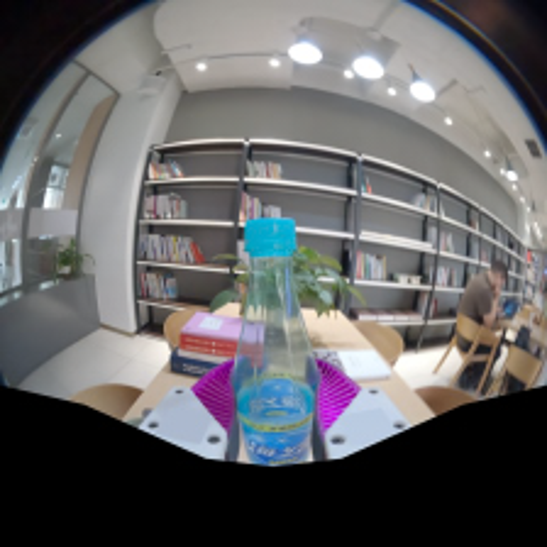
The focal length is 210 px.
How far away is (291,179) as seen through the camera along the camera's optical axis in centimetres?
208.0

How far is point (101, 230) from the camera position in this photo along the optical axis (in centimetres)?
172.3

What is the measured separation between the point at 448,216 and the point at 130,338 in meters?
4.246

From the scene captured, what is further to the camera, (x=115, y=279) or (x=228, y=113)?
(x=228, y=113)

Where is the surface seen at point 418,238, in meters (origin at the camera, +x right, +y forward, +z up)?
(1.773, 2.155, 0.426)

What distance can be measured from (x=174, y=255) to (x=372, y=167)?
2303mm

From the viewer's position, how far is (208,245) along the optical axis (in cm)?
217.0

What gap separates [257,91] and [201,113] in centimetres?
76.2

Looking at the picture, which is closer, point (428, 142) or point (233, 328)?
point (233, 328)

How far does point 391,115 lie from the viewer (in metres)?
1.971

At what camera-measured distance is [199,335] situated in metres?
0.477

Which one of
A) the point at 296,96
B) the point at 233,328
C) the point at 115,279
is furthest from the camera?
the point at 296,96

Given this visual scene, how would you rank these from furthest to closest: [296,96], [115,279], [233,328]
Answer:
[296,96]
[115,279]
[233,328]

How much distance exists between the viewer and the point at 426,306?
2.064 metres

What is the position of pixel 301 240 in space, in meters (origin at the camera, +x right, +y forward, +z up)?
(0.279, 2.165, 0.331)

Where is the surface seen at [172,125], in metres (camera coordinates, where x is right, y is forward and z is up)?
(-1.294, 1.972, 1.863)

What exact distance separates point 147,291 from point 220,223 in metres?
1.147

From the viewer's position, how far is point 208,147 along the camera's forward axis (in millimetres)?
1891

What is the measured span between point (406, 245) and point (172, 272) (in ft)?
8.330

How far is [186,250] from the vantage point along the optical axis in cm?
197.2

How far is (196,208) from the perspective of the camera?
2.096 metres

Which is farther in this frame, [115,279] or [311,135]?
[311,135]

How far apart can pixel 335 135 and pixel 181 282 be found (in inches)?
95.83
